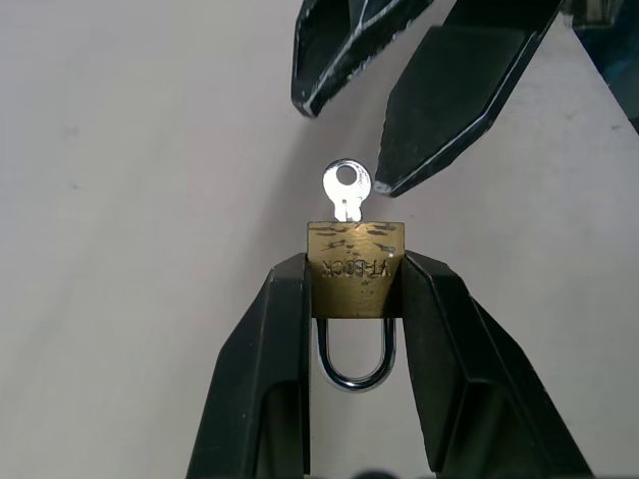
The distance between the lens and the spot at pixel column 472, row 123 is 9.2 centimeters.
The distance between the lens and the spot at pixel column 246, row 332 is 7.0 centimeters.
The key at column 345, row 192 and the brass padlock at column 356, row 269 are 2.1 centimeters apart.
